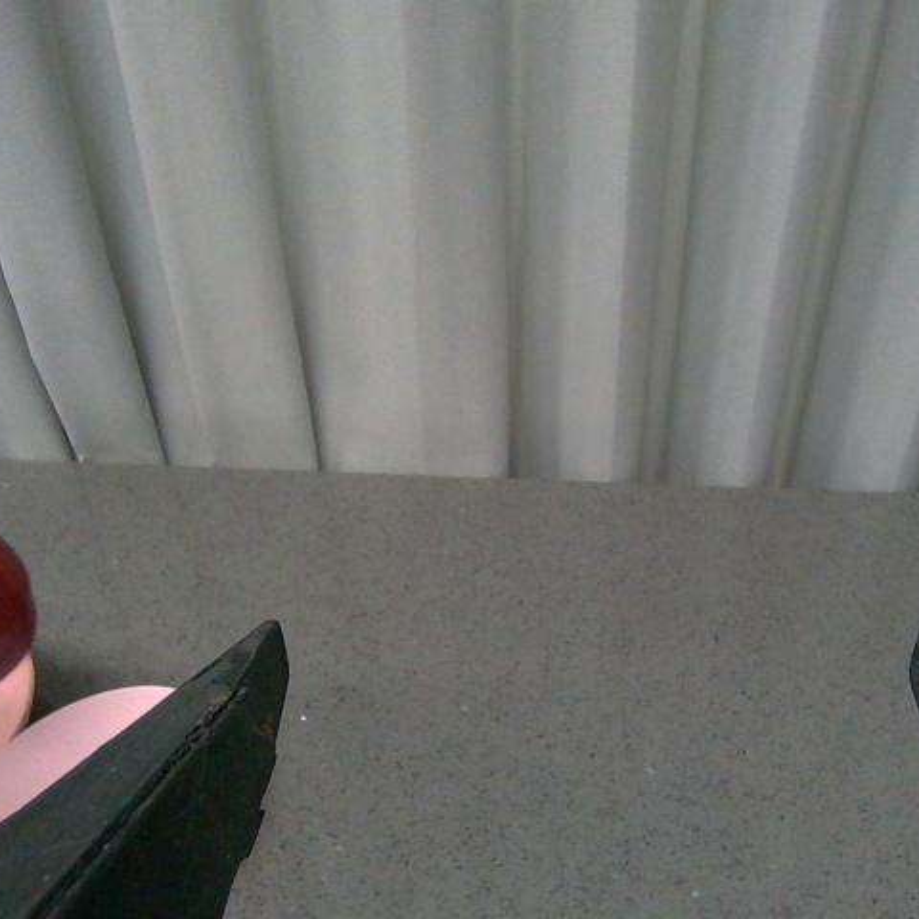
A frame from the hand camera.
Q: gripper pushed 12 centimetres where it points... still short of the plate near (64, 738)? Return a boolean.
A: true
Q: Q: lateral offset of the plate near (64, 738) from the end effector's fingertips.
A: left: 25 centimetres
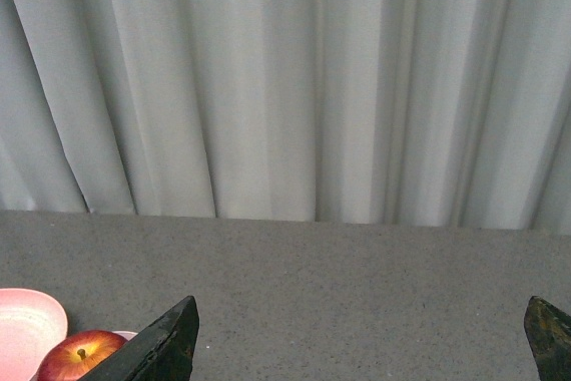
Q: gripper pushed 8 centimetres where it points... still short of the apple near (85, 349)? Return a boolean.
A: true
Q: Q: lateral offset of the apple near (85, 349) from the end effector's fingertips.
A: left: 20 centimetres
